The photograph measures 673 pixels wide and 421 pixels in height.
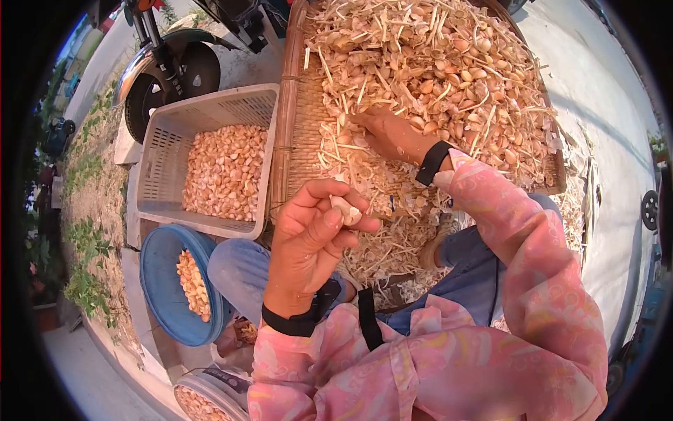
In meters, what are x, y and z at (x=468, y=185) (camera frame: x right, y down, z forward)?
(0.151, -0.040, 0.244)

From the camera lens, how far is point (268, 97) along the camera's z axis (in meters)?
0.462

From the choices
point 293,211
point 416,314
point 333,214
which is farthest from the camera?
point 416,314

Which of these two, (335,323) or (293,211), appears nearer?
(293,211)

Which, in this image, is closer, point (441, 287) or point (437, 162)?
point (437, 162)

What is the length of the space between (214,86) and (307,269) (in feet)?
3.157

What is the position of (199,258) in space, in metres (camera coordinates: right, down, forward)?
(-0.318, 0.089, 0.367)

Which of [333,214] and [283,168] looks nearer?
[333,214]

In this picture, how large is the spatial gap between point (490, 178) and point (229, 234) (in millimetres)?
495

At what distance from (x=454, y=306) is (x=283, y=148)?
407 mm

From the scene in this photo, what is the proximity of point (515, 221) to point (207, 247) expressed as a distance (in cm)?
54.7

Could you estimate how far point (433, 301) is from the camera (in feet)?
1.129

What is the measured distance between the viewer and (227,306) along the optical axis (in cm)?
40.3

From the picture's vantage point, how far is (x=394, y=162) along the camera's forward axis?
0.388 metres

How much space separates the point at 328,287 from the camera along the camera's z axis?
0.852 ft

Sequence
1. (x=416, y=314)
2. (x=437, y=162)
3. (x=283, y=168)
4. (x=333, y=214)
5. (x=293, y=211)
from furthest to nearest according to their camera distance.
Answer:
(x=283, y=168) → (x=416, y=314) → (x=437, y=162) → (x=293, y=211) → (x=333, y=214)

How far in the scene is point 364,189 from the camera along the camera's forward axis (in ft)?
1.249

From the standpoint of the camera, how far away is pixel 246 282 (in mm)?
333

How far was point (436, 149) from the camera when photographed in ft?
0.871

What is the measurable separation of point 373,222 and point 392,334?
245mm

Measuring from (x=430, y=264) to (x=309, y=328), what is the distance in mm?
501

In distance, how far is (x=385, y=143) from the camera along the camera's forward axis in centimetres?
31.0

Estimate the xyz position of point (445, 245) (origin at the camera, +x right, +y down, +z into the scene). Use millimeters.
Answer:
(255, 80, 535)
